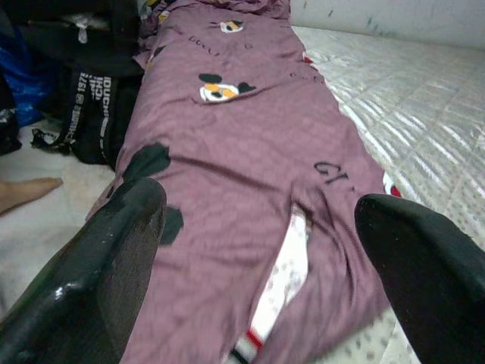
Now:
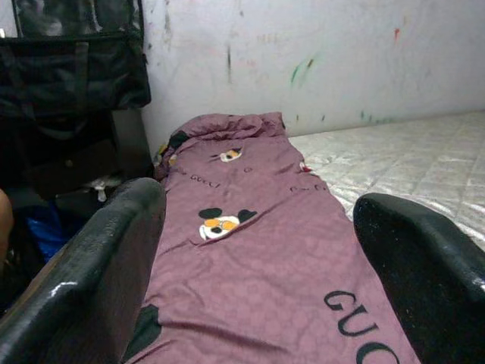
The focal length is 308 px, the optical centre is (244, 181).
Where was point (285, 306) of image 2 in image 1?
[281, 164]
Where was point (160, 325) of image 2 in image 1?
[170, 158]
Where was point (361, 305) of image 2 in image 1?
[345, 174]
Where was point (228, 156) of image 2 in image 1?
[228, 27]
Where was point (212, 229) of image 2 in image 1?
[212, 93]
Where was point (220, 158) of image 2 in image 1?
[219, 27]
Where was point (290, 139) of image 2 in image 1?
[293, 27]
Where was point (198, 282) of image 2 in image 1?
[204, 132]
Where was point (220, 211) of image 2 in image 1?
[220, 78]
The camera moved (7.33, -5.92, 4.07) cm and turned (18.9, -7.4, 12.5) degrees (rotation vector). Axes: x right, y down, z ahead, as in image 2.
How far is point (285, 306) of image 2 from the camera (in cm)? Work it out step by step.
In image 1: (281, 164)
Lens distortion: small
Corrected for the turn = (281, 164) rotated by (-18.9, 7.4, -12.5) degrees = (331, 255)
Parallax in y = 255 − 306 = -51 px
Pixels from centre = 255 − 181 = 74 px
Depth = (focal length × move down − pixels from centre × move ahead) ÷ parallax = (308 × (-5.92) − 74 × 4.07) ÷ (-51) = (-1823.36 − 301.18) ÷ (-51) = -2124.54 ÷ (-51) = 41.7 cm
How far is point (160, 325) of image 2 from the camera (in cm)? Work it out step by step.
In image 1: (170, 158)
Lens distortion: small
Corrected for the turn = (170, 158) rotated by (-18.9, 7.4, -12.5) degrees = (217, 273)
Parallax in x = 217 − 160 = 57 px
Pixels from centre = 217 − 244 = -27 px
Depth = (focal length × move right − pixels from centre × move ahead) ÷ parallax = (308 × 7.33 − (-27) × 4.07) ÷ 57 = (2257.64 − (-109.89)) ÷ 57 = 2367.53 ÷ 57 = 41.5 cm
